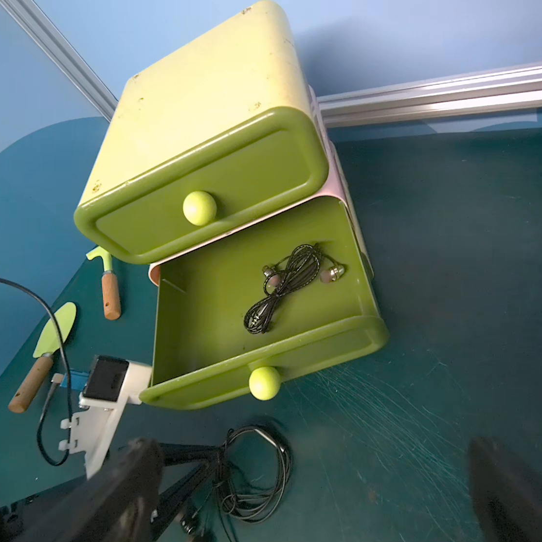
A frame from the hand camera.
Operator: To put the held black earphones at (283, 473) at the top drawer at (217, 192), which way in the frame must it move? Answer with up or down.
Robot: Up
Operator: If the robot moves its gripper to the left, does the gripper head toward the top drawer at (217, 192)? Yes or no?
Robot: Yes
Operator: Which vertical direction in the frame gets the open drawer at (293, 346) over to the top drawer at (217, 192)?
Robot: Up
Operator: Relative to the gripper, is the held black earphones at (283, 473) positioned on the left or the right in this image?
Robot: Left
